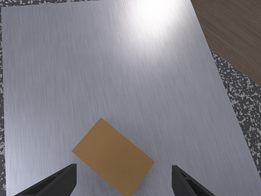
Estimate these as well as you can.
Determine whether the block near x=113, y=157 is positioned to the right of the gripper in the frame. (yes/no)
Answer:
no
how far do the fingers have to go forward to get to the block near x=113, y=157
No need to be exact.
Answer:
~3 centimeters
